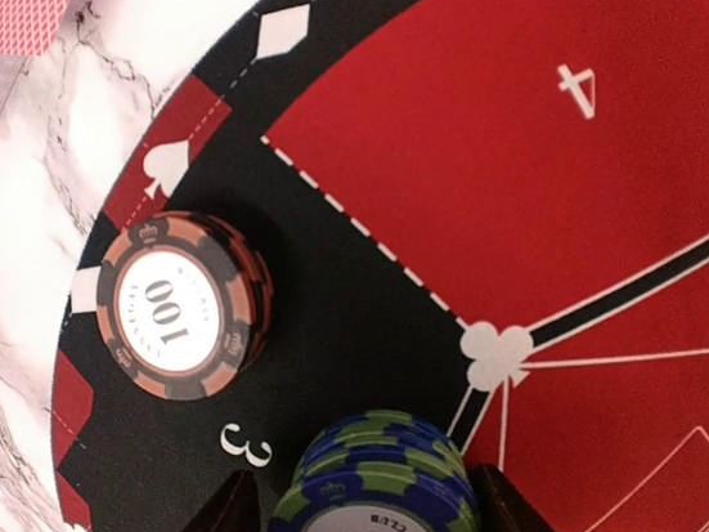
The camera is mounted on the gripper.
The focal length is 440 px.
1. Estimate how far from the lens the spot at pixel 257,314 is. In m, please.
approx. 0.088 meters
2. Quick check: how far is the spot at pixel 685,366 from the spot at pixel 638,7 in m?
approx. 0.088 meters
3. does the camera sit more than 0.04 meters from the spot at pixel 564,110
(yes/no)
yes
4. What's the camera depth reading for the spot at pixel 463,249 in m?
approx. 0.091 meters
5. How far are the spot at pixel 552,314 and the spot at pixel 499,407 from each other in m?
approx. 0.024 meters
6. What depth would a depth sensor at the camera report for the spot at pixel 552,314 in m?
approx. 0.089 meters
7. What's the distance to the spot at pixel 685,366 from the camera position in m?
approx. 0.085 meters
